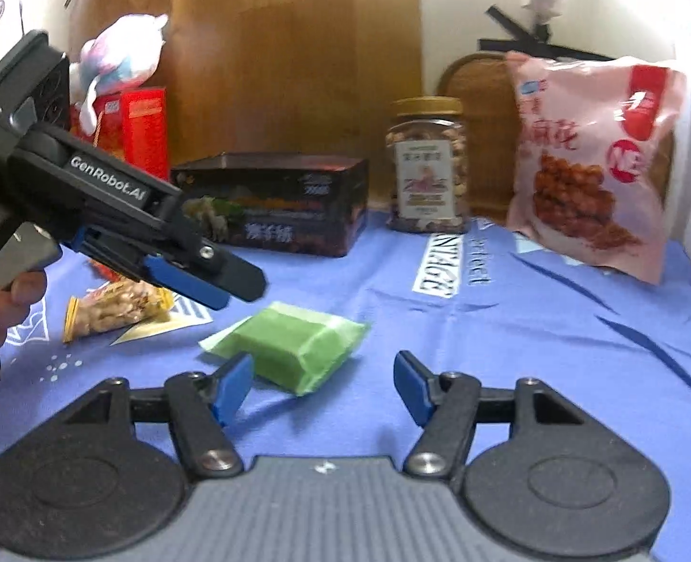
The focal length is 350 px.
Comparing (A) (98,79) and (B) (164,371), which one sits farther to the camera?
(A) (98,79)

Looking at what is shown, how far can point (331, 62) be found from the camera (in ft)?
1.388

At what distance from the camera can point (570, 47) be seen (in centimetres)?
32.7

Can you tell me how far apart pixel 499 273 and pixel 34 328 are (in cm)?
42.2

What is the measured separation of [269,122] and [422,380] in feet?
1.649

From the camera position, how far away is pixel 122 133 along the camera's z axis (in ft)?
1.430

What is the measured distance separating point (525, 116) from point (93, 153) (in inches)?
16.38

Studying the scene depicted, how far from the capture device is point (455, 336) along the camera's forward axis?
0.752 ft

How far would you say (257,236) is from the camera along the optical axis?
0.358 meters

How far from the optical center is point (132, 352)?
21.4 centimetres

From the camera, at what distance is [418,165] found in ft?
1.233

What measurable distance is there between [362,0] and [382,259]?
1.150 feet

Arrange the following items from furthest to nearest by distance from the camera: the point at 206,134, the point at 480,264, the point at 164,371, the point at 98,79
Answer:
the point at 206,134 → the point at 98,79 → the point at 480,264 → the point at 164,371

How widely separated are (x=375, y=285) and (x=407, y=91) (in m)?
0.298

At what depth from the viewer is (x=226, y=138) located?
0.532 m

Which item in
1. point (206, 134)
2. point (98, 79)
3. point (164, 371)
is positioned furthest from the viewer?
point (206, 134)

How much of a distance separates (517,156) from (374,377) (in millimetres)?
341

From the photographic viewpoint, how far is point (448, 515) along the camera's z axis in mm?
46

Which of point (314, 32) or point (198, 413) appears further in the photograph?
point (314, 32)

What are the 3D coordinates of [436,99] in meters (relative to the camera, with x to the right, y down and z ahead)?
(0.104, -0.201, 0.350)

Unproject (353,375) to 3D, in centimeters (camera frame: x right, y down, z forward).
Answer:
(0.5, 5.5, 20.1)

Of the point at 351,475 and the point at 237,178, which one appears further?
the point at 237,178

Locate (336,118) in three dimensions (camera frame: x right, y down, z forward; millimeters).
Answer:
(-10, -230, 467)
